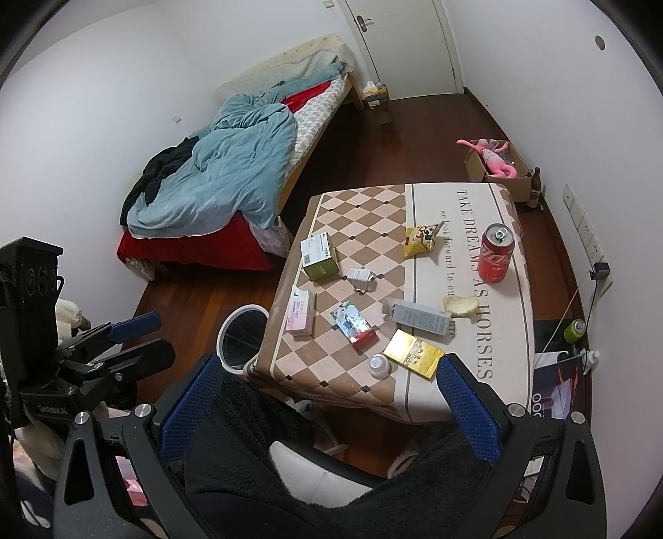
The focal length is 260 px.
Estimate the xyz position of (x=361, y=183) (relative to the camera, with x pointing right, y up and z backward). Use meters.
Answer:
(0.195, 0.598, -1.459)

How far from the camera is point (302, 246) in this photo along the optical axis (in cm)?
59.4

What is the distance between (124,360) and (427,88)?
2.92 m

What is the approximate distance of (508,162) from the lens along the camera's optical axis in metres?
0.95

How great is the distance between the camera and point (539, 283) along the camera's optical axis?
2.446 feet

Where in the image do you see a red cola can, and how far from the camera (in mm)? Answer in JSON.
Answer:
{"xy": [497, 259], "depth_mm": 374}

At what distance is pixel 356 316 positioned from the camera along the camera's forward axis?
1.557ft

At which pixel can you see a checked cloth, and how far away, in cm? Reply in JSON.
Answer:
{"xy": [373, 207], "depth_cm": 66.7}

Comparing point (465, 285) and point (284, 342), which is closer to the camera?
point (465, 285)

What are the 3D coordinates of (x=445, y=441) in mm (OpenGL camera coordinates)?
(187, -256, -324)

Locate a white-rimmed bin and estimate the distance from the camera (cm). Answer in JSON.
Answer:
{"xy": [221, 336], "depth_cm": 85.4}

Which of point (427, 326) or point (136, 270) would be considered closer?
point (427, 326)

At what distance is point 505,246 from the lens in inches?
13.77

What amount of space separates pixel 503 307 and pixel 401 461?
540 mm

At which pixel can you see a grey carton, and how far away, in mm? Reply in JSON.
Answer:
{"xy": [420, 317], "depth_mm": 420}

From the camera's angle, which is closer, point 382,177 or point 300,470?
point 300,470

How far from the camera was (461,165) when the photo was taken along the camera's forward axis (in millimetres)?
1235

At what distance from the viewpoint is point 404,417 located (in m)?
0.44

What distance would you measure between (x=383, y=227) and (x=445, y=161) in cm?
106.8

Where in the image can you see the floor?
(550, 293)

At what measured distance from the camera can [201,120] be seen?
82.92 inches

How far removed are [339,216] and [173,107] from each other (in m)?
2.43

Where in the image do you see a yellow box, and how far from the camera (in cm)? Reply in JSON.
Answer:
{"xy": [414, 352], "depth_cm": 41.5}
